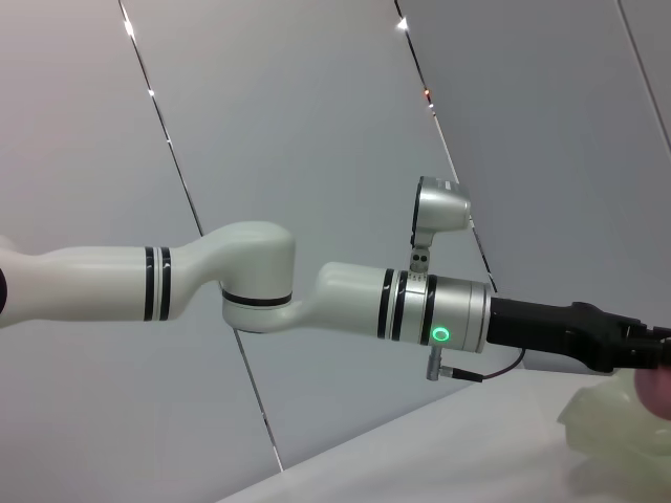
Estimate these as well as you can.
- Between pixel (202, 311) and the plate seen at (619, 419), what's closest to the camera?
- The plate seen at (619, 419)
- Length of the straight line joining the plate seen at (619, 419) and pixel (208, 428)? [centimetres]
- 52.5 centimetres
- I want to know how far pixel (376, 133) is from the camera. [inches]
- 38.4 inches
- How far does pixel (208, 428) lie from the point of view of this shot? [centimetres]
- 86.3 centimetres
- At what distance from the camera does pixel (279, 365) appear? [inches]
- 35.5 inches
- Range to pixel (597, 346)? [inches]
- 18.2 inches
